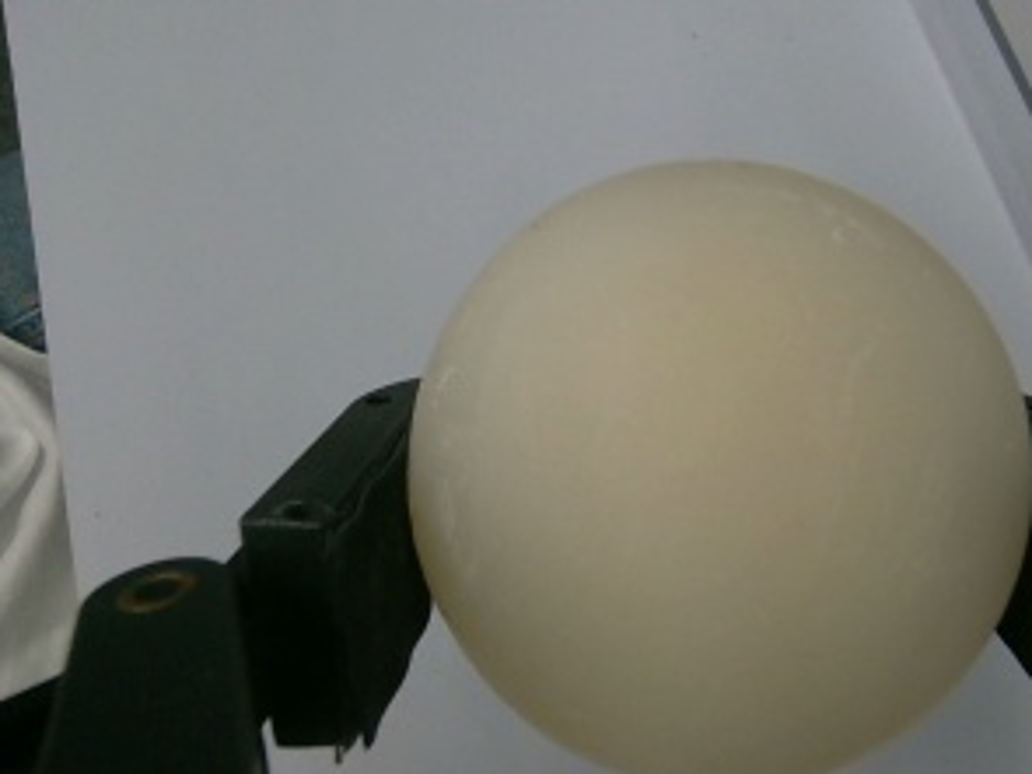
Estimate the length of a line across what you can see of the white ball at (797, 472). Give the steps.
Real span ≈ 6.1 cm
Endpoints: (411, 472), (1030, 472)
Apparent span = 1030 - 411 = 619 px
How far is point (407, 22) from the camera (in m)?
0.20
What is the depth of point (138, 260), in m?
0.19
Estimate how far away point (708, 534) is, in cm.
6.6
